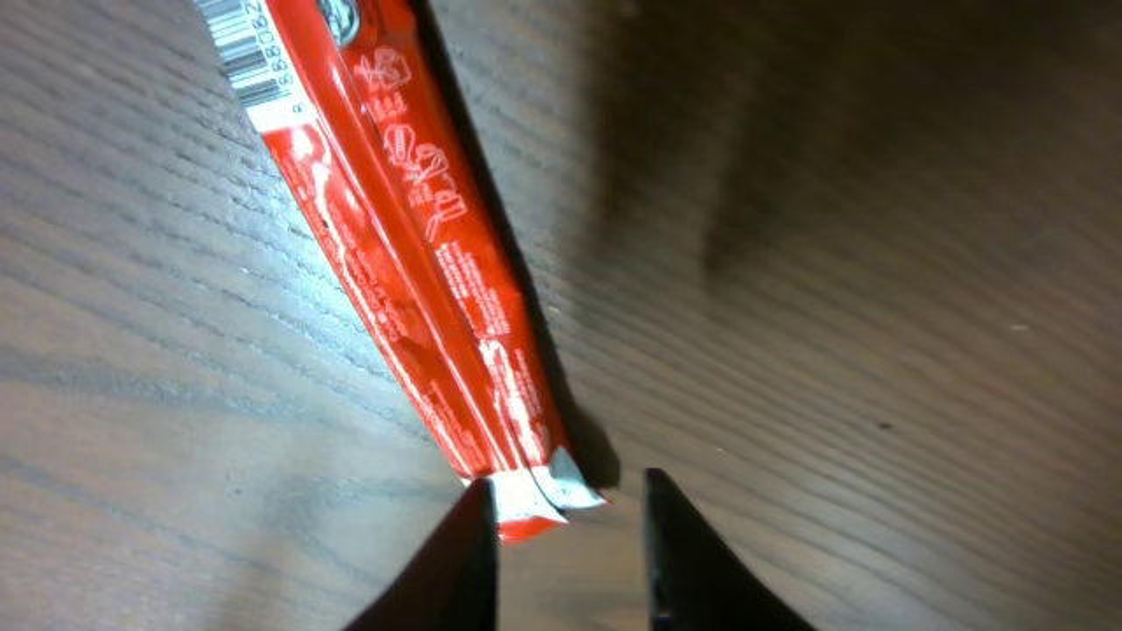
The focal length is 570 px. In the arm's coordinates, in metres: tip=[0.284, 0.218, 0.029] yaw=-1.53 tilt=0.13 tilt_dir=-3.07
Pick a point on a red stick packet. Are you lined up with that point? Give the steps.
Red stick packet: pixel (337, 90)
Where the gripper would land: (555, 386)
Error right in the image ≈ -0.032 m
Error up in the image ≈ 0.062 m
Image right, in the arm's axes = (cos(yaw), sin(yaw)) = (cos(-1.53), sin(-1.53)) = (0.041, -0.999)
Image up, in the arm's axes = (-sin(yaw), cos(yaw)) = (0.999, 0.041)
Move = error right · image right + error up · image up = -0.032 · (0.041, -0.999) + 0.062 · (0.999, 0.041) = (0.061, 0.035) m
Target = tip + move = (0.284, 0.218) + (0.061, 0.035) = (0.345, 0.253) m
Distance to move = √(0.061² + 0.035²) = 0.070 m
Lined up (within 0.02 m)? 0.070 ≥ 0.02, so no
